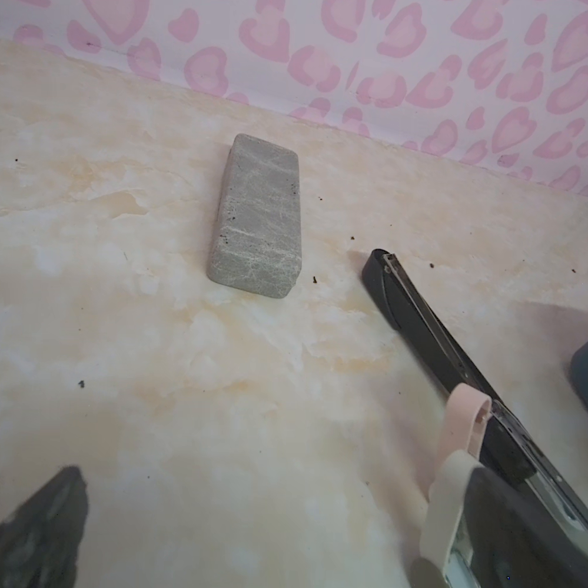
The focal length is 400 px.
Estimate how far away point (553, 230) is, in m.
0.576
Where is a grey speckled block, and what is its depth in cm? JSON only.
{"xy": [256, 243], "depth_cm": 29.0}
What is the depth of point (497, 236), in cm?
50.5
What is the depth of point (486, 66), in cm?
56.5
